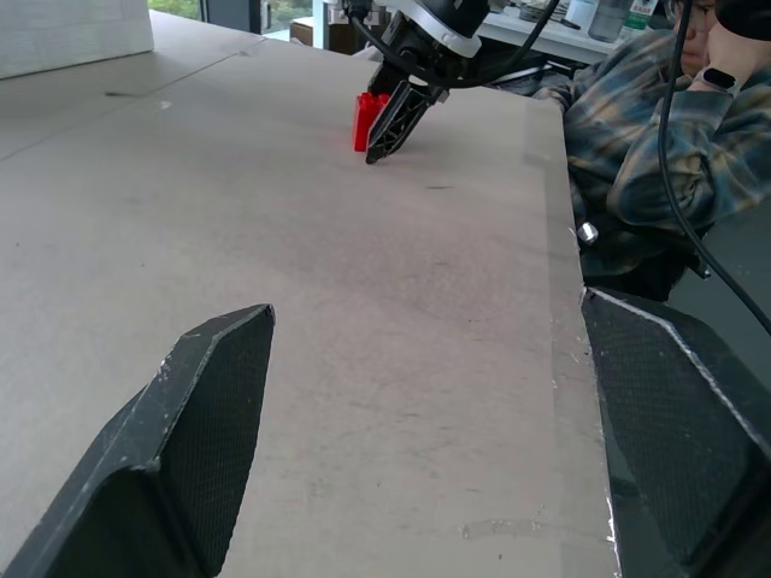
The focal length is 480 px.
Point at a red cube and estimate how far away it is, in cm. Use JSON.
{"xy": [365, 119], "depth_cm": 37.0}
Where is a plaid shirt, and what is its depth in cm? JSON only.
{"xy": [639, 145], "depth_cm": 70.8}
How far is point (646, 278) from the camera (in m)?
0.841
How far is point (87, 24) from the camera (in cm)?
43.7
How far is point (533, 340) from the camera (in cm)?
24.1
